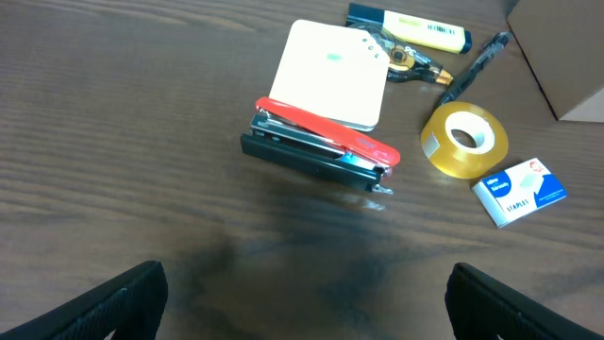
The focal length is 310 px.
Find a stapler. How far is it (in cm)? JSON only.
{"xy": [298, 140], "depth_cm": 19.7}
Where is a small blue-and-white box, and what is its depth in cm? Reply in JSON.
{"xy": [523, 188], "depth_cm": 19.9}
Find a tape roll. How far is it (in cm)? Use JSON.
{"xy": [464, 161], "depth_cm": 20.4}
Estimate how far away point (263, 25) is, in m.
0.276
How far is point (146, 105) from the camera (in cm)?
22.2
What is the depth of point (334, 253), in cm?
18.3
